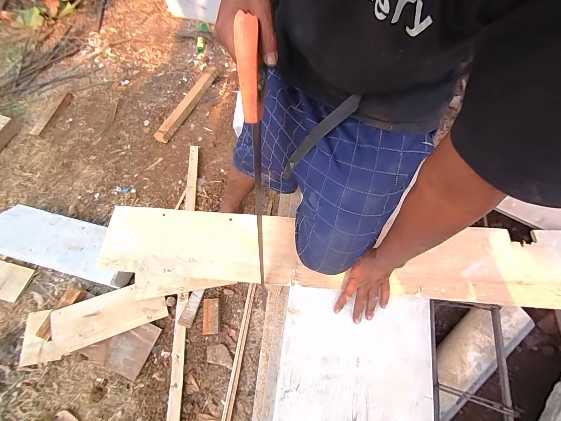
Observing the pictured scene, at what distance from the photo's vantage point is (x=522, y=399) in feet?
2.196

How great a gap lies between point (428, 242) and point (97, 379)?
124.3 centimetres

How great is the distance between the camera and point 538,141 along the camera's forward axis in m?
0.165

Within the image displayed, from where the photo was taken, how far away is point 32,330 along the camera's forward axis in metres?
1.024

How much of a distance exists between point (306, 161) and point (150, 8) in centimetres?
228.2

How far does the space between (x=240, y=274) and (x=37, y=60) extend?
7.180 feet

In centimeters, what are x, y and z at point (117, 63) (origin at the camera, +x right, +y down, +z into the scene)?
(-107.3, -96.8, 166.9)

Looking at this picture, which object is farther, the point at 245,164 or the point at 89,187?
the point at 89,187

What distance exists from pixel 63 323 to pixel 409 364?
1202 mm

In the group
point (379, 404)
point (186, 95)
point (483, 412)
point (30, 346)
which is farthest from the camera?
point (186, 95)

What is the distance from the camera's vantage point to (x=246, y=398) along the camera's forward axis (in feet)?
2.891

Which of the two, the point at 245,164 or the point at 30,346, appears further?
the point at 30,346

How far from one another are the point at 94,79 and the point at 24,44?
678mm

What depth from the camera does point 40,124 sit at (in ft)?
4.774

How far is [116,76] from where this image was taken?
1596 mm

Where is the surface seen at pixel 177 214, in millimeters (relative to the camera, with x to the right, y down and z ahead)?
(-256, 10, 627)

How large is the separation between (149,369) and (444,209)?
112.5cm

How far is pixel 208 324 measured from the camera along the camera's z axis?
939 mm

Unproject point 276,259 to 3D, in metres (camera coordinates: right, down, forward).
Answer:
(-0.009, 0.113, 0.584)

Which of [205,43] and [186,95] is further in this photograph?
[205,43]

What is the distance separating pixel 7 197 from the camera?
1.313 m

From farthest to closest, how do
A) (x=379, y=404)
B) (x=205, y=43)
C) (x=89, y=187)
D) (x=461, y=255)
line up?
1. (x=205, y=43)
2. (x=89, y=187)
3. (x=461, y=255)
4. (x=379, y=404)

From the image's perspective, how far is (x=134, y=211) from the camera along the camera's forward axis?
639 millimetres
